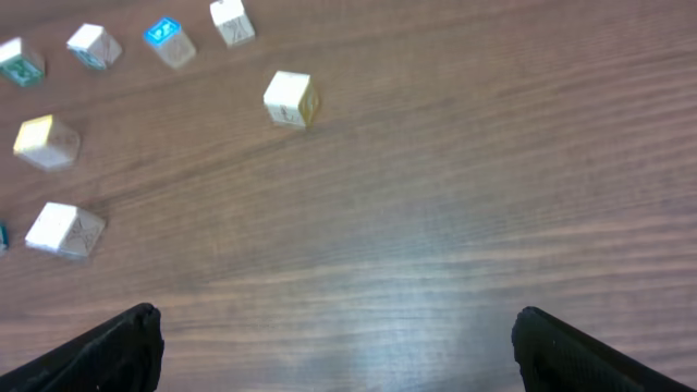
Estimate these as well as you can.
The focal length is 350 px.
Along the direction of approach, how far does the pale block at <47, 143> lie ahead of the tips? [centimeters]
That'd be 21.6 cm.

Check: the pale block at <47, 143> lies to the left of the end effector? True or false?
True

